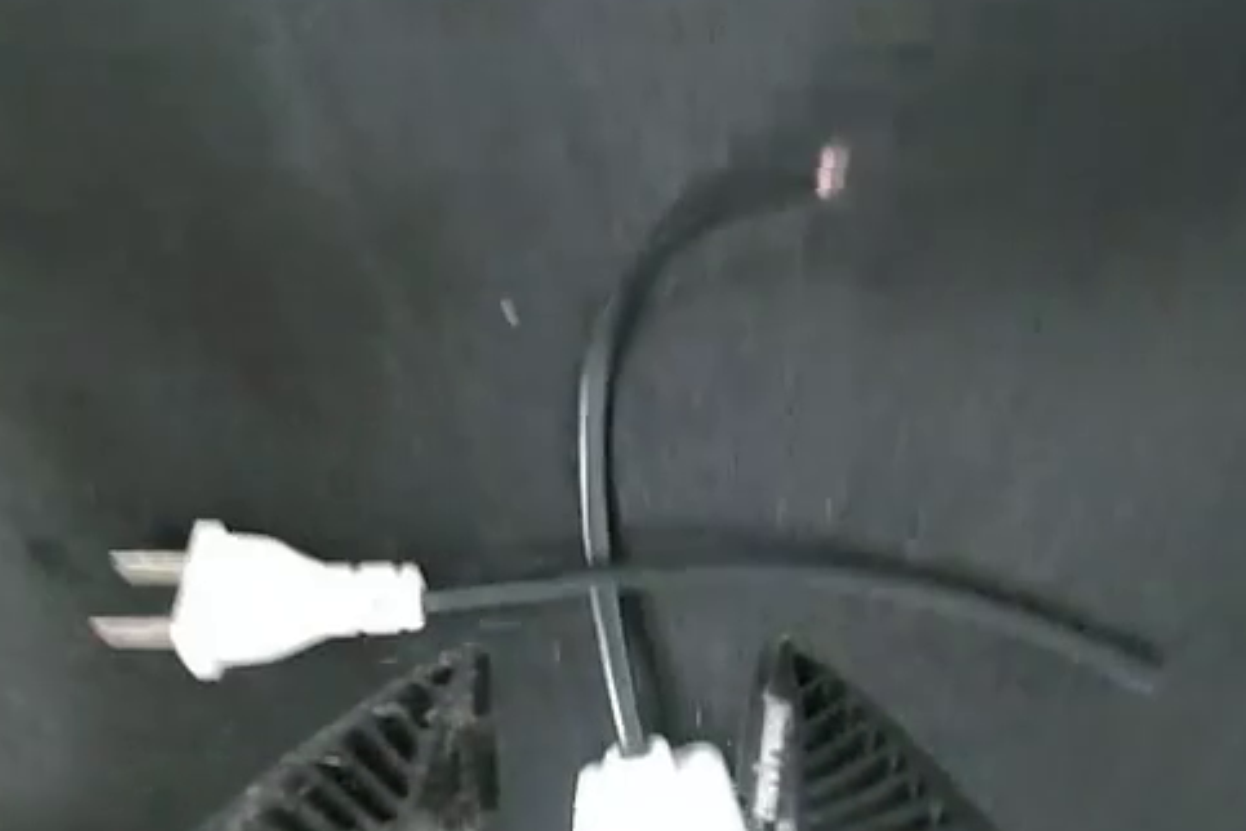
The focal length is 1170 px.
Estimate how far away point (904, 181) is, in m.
0.171
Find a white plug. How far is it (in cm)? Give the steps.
Position in the image: (256, 602)
Edge pixels: (248, 665), (276, 539)
Apparent size = sqrt((276 - 248)^2 + (665 - 539)^2) = 129 px
Physical size ≈ 2.3 cm
Distance = focal length * physical size / apparent size = 1170 * 2.3 / 129 = 20.9 cm
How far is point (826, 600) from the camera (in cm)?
20.2
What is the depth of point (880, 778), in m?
0.103
